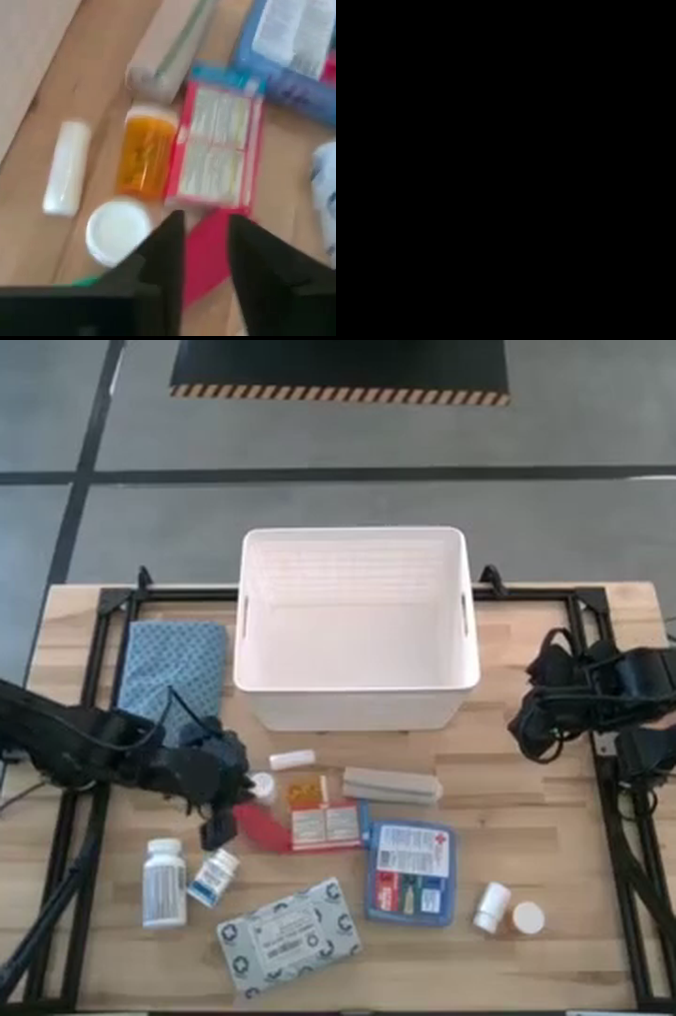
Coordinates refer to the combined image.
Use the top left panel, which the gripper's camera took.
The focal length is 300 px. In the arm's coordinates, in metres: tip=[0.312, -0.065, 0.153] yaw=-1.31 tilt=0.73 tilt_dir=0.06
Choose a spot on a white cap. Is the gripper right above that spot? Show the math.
White cap: pixel (118, 232)
Spot straight below the gripper: (157, 259)
Offset right in the picture ≈ -0.034 m
Offset up in the picture ≈ 0.013 m
Picture right, in the arm's axes = (cos(yaw), sin(yaw)) = (cos(-1.31), sin(-1.31)) = (0.258, -0.966)
Picture up, in the arm's axes = (-sin(yaw), cos(yaw)) = (0.966, 0.258)
Move = offset right × picture right + offset up × picture up = -0.034 × (0.258, -0.966) + 0.013 × (0.966, 0.258) = (0.004, 0.036) m
Target = tip + move = (0.312, -0.065) + (0.004, 0.036) = (0.316, -0.029) m
Length of the move = √(0.004² + 0.036²) = 0.036 m
Lined up (within 0.02 m)? 0.036 ≥ 0.02, so no
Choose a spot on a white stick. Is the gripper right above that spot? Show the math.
White stick: pixel (66, 168)
Spot straight below the gripper: (157, 259)
Offset right in the picture ≈ -0.081 m
Offset up in the picture ≈ 0.070 m
Picture right, in the arm's axes = (cos(yaw), sin(yaw)) = (cos(-1.31), sin(-1.31)) = (0.258, -0.966)
Picture up, in the arm's axes = (-sin(yaw), cos(yaw)) = (0.966, 0.258)
Move = offset right × picture right + offset up × picture up = -0.081 × (0.258, -0.966) + 0.070 × (0.966, 0.258) = (0.047, 0.096) m
Target = tip + move = (0.312, -0.065) + (0.047, 0.096) = (0.359, 0.031) m
Length of the move = √(0.047² + 0.096²) = 0.107 m
Lined up (within 0.02 m)? 0.107 ≥ 0.02, so no
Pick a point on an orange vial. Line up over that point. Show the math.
Orange vial: pixel (147, 150)
Spot straight below the gripper: (157, 259)
Offset right in the picture ≈ -0.015 m
Offset up in the picture ≈ 0.088 m
Picture right, in the arm's axes = (cos(yaw), sin(yaw)) = (cos(-1.31), sin(-1.31)) = (0.258, -0.966)
Picture up, in the arm's axes = (-sin(yaw), cos(yaw)) = (0.966, 0.258)
Move = offset right × picture right + offset up × picture up = -0.015 × (0.258, -0.966) + 0.088 × (0.966, 0.258) = (0.081, 0.037) m
Target = tip + move = (0.312, -0.065) + (0.081, 0.037) = (0.393, -0.028) m
Length of the move = √(0.081² + 0.037²) = 0.089 m
Lined up already (within 0.02 m)? 0.089 ≥ 0.02, so no
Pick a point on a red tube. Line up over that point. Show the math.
Red tube: pixel (205, 266)
Spot straight below the gripper: (157, 259)
Offset right in the picture ≈ 0.033 m
Offset up in the picture ≈ -0.008 m
Picture right, in the arm's axes = (cos(yaw), sin(yaw)) = (cos(-1.31), sin(-1.31)) = (0.258, -0.966)
Picture up, in the arm's axes = (-sin(yaw), cos(yaw)) = (0.966, 0.258)
Move = offset right × picture right + offset up × picture up = 0.033 × (0.258, -0.966) + (-0.008) × (0.966, 0.258) = (0.001, -0.034) m
Target = tip + move = (0.312, -0.065) + (0.001, -0.034) = (0.313, -0.099) m
Length of the move = √(0.001² + (-0.034)²) = 0.034 m
Lined up already (within 0.02 m)? 0.034 ≥ 0.02, so no
